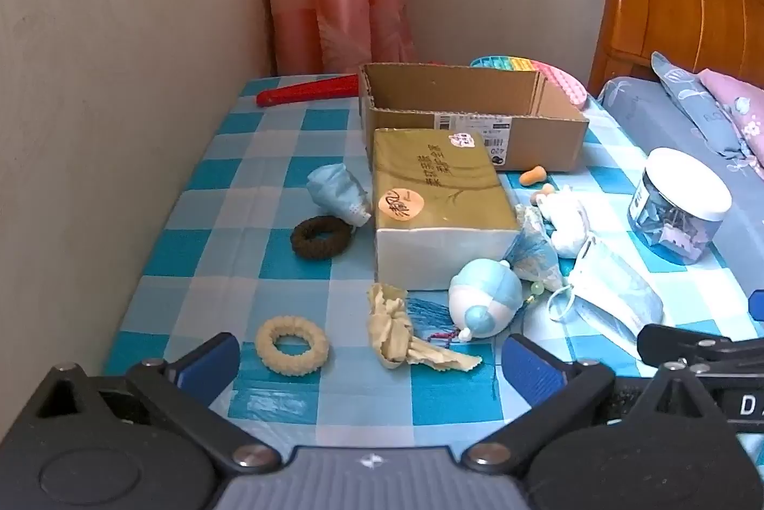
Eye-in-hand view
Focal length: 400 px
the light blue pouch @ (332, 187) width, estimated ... 3.2 centimeters.
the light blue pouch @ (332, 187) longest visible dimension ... 5.3 centimeters.
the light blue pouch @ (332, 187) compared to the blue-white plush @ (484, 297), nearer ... The blue-white plush.
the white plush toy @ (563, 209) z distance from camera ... 29.6 centimeters.
